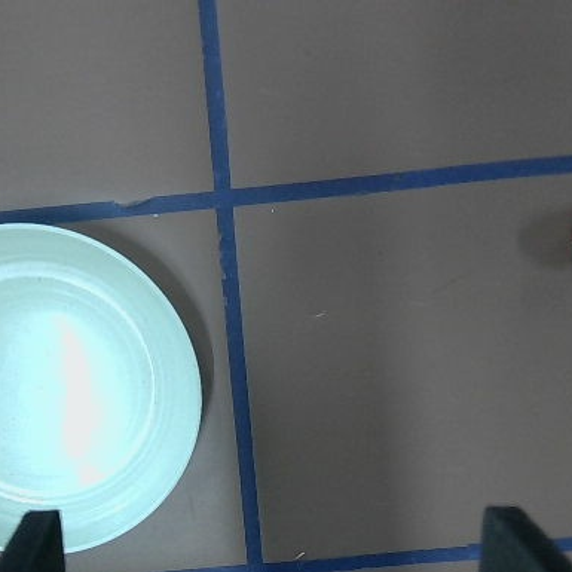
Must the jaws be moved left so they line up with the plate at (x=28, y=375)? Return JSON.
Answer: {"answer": true}
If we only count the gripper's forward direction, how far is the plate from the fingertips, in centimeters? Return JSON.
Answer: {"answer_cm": 25.8}
